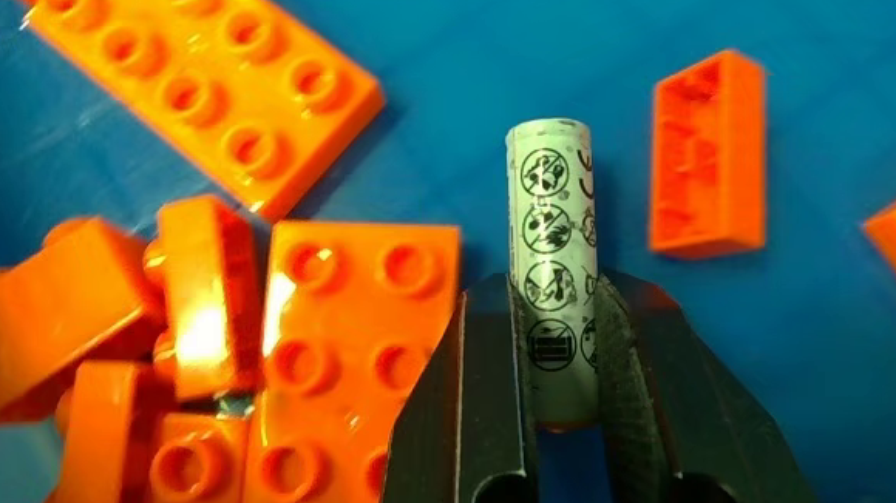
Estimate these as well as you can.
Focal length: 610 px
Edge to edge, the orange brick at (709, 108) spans 0.02 m.
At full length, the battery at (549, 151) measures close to 0.05 m.
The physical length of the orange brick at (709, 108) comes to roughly 0.04 m.
